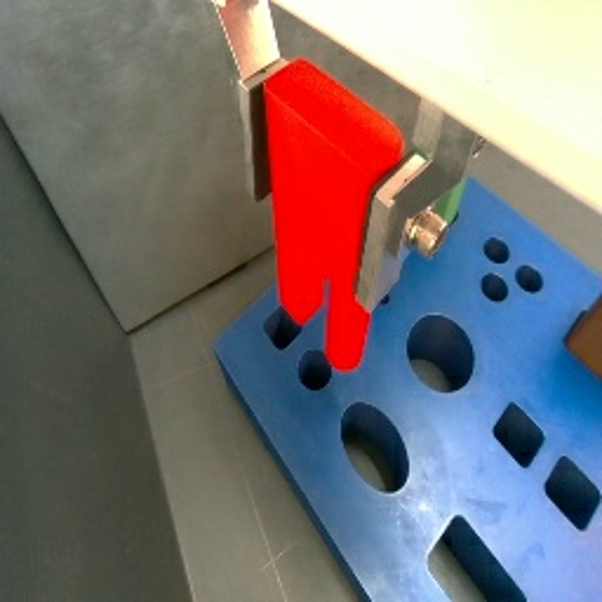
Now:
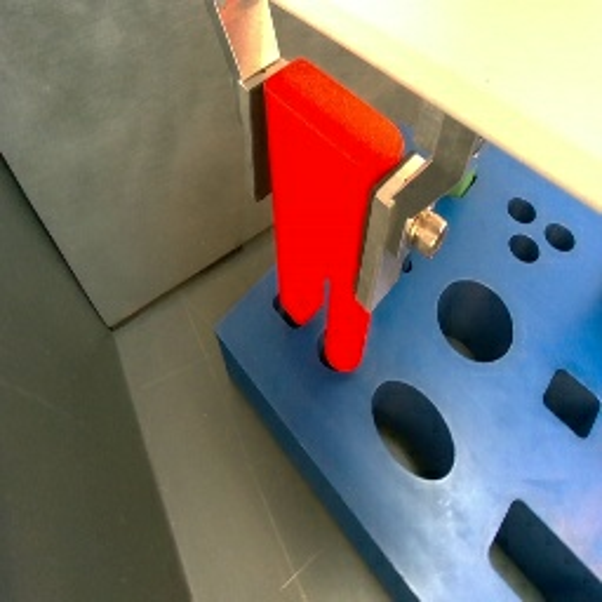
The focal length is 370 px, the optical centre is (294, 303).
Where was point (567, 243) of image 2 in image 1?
[535, 285]
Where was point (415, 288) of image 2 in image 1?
[389, 319]
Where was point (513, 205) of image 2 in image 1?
[489, 245]
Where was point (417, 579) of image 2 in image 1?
[365, 575]
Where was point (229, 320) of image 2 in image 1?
[225, 339]
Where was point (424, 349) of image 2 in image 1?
[392, 376]
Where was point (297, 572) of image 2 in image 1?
[275, 558]
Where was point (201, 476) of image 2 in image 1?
[198, 468]
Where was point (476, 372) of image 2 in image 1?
[436, 401]
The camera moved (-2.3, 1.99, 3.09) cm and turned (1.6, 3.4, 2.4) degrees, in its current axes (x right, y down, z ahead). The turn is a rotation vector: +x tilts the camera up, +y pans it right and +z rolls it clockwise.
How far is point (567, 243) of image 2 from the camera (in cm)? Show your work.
Same point in image 1: (535, 285)
Lens distortion: small, but non-square pixels can throw off triangulation
Depth ≈ 24.4 cm
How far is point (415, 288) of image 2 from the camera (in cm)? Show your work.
Same point in image 1: (389, 319)
Lens distortion: small
Corrected for the turn = (389, 319) rotated by (-1.6, -3.4, -2.4) degrees = (367, 326)
Parallax in x = 367 - 415 = -48 px
Pixels from centre = 367 - 294 = 73 px
Depth = (focal length · move right - pixels from centre · move ahead) / parallax = (370 · (-2.3) - 73 · 3.09) / (-48) = (-851 - 225.57) / (-48) = -1076.57 / (-48) = 22.4 cm
